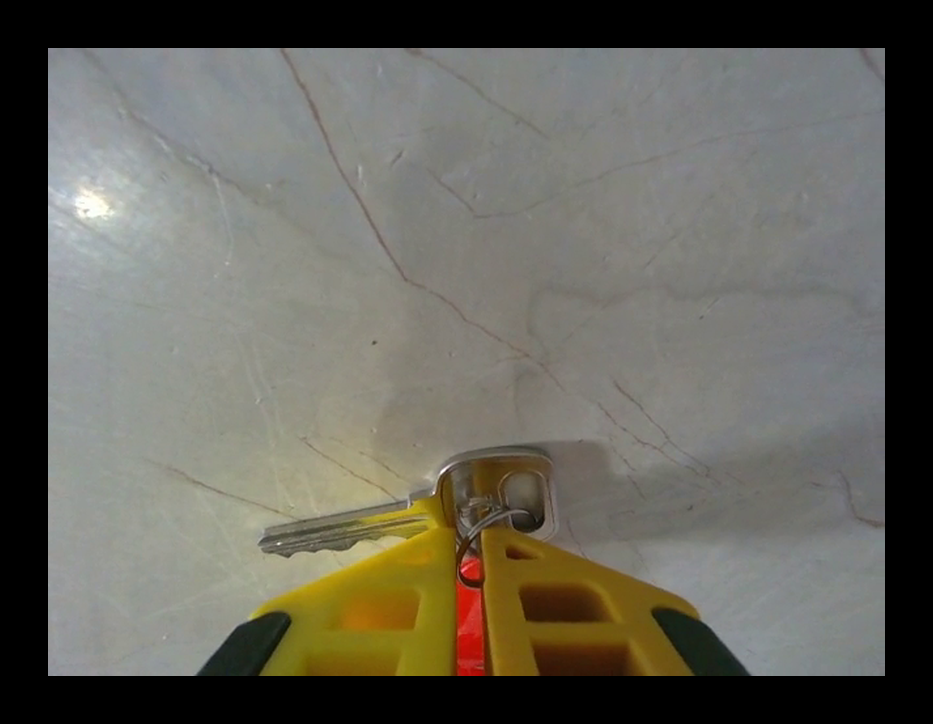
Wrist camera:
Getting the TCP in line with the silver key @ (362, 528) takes 1.9cm left and 0.5cm up.
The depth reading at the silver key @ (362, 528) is 9.2cm.
